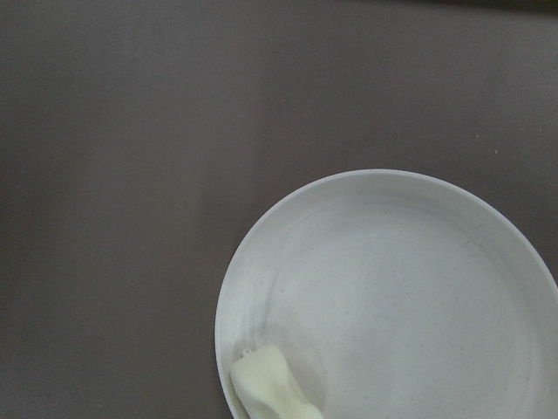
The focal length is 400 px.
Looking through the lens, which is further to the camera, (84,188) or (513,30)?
(84,188)

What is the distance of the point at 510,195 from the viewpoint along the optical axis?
0.241 m

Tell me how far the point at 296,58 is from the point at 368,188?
0.121 meters

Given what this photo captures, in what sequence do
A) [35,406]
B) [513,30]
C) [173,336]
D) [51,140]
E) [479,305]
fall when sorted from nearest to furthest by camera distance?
[479,305] < [513,30] < [173,336] < [35,406] < [51,140]

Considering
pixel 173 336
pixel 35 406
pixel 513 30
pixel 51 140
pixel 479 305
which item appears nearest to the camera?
pixel 479 305

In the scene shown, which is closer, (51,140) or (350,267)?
(350,267)

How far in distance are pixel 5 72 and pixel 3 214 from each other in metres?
0.145

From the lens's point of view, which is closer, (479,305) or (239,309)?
(479,305)

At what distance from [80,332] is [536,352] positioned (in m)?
0.319

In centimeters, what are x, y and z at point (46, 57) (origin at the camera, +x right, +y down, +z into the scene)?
(-22.4, -14.5, 38.5)

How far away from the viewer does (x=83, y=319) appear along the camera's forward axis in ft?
1.069

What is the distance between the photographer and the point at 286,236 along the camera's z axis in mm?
260

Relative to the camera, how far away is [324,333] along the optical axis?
0.837ft

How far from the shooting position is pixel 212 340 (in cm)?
28.8

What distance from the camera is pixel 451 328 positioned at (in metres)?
0.236

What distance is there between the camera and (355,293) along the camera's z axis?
25.4 centimetres

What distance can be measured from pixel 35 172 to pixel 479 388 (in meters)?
0.387

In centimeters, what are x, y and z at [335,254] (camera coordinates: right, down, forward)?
(3.5, 3.0, 25.8)

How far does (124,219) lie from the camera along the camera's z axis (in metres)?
0.328

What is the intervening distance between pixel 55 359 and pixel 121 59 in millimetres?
259

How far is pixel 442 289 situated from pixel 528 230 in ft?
0.199

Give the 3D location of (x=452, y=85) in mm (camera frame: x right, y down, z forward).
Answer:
(112, -79, 262)

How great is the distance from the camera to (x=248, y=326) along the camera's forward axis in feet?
0.853
